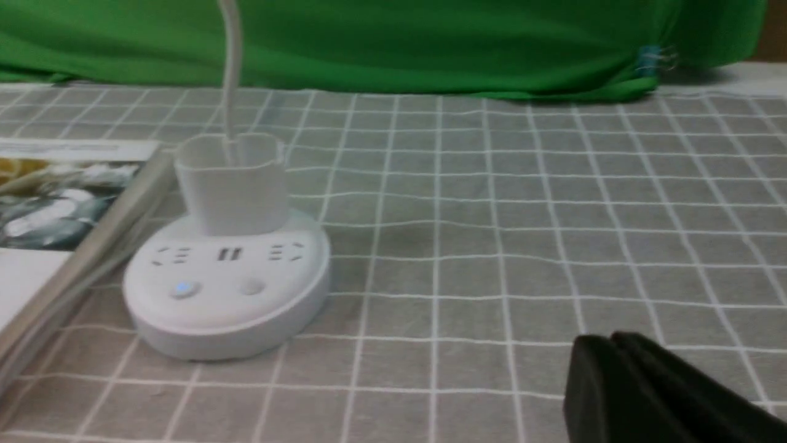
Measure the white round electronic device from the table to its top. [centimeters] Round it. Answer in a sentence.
As it sits, the white round electronic device is 3 cm tall.
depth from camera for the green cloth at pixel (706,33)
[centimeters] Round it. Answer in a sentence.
The z-distance from the camera to the green cloth at pixel (706,33) is 62 cm.
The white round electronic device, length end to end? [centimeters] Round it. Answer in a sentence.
Along its longest axis, the white round electronic device measures 13 cm.
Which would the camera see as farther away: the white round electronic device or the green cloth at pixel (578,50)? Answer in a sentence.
Ranking the white round electronic device and the green cloth at pixel (578,50) by depth, the farther comes out as the green cloth.
